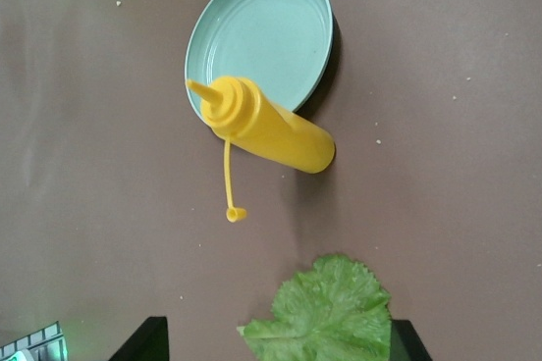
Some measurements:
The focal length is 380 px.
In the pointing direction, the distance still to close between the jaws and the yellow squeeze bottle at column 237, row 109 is 4.2 inches.
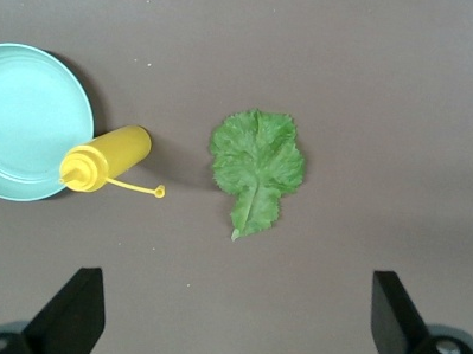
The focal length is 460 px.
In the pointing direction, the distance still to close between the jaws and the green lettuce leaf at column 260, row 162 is 15.9 inches.
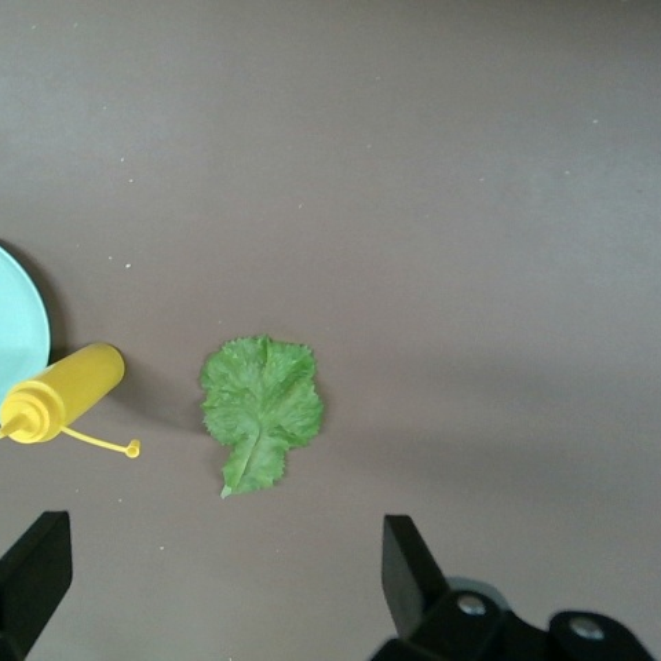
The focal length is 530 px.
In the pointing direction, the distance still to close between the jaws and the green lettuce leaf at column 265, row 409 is 13.4 inches.
